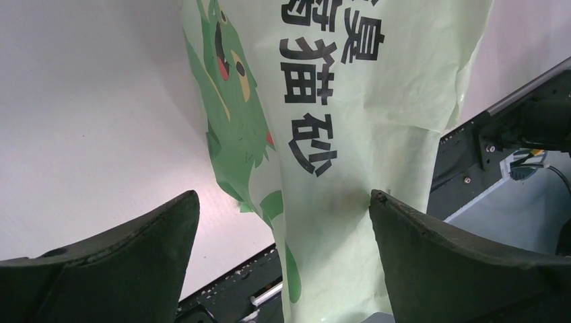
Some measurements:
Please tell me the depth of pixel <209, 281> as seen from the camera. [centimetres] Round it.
about 32cm
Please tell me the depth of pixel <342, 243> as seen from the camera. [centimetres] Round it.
about 14cm
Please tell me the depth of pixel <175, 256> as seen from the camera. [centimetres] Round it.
about 12cm
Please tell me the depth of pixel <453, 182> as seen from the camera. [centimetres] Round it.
about 41cm
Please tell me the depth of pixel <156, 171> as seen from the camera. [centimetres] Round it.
about 27cm
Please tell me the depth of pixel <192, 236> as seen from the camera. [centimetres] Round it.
about 14cm
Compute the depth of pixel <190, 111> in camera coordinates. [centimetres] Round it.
about 26cm
